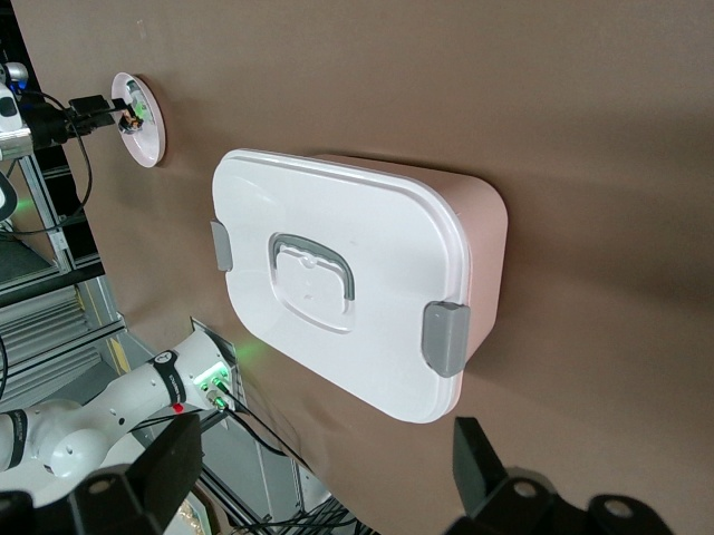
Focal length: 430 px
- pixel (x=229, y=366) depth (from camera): 1.039 metres
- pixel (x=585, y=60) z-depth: 0.346 metres
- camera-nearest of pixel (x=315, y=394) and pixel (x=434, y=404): pixel (x=434, y=404)
